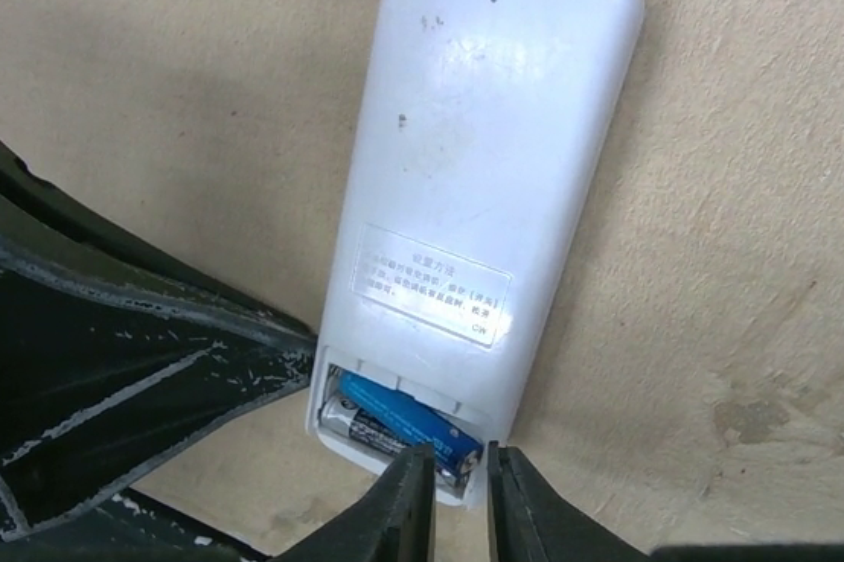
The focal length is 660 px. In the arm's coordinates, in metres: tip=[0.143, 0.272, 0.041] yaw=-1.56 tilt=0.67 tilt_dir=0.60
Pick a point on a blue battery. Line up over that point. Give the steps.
Blue battery: at (415, 422)
Where the gripper would land: (485, 432)
Offset right in the image ≈ -0.017 m
Offset up in the image ≈ 0.001 m
Image right, in the arm's axes = (cos(yaw), sin(yaw)) = (cos(-1.56), sin(-1.56)) = (0.011, -1.000)
Image up, in the arm's axes = (-sin(yaw), cos(yaw)) = (1.000, 0.011)
Move = offset right × image right + offset up × image up = -0.017 × (0.011, -1.000) + 0.001 × (1.000, 0.011) = (0.001, 0.017) m
New position = tip + move = (0.143, 0.272) + (0.001, 0.017) = (0.144, 0.289) m
Distance to move = √(0.001² + 0.017²) = 0.017 m
Lined up before the move (within 0.02 m)? 0.017 < 0.02, so yes
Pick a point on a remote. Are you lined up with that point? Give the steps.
Remote: at (485, 192)
Where the gripper would land: (485, 432)
Offset right in the image ≈ 0.002 m
Offset up in the image ≈ 0.057 m
Image right, in the arm's axes = (cos(yaw), sin(yaw)) = (cos(-1.56), sin(-1.56)) = (0.011, -1.000)
Image up, in the arm's axes = (-sin(yaw), cos(yaw)) = (1.000, 0.011)
Move = offset right × image right + offset up × image up = 0.002 × (0.011, -1.000) + 0.057 × (1.000, 0.011) = (0.057, -0.001) m
New position = tip + move = (0.143, 0.272) + (0.057, -0.001) = (0.200, 0.271) m
Distance to move = √(0.057² + (-0.001)²) = 0.057 m
Lined up (within 0.02 m)? 0.057 ≥ 0.02, so no
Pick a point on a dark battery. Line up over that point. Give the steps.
Dark battery: at (351, 418)
Where the gripper would land: (485, 432)
Offset right in the image ≈ -0.038 m
Offset up in the image ≈ -0.003 m
Image right, in the arm's axes = (cos(yaw), sin(yaw)) = (cos(-1.56), sin(-1.56)) = (0.011, -1.000)
Image up, in the arm's axes = (-sin(yaw), cos(yaw)) = (1.000, 0.011)
Move = offset right × image right + offset up × image up = -0.038 × (0.011, -1.000) + (-0.003) × (1.000, 0.011) = (-0.003, 0.038) m
New position = tip + move = (0.143, 0.272) + (-0.003, 0.038) = (0.140, 0.310) m
Distance to move = √((-0.003)² + 0.038²) = 0.038 m
Lined up before the move (within 0.02 m)? 0.038 ≥ 0.02, so no
